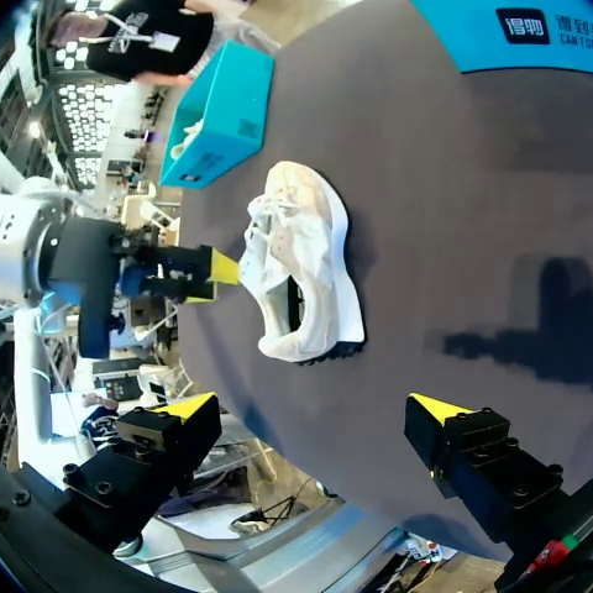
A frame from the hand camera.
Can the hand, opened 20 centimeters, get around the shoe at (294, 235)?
Yes.
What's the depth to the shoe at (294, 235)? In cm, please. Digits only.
27.8
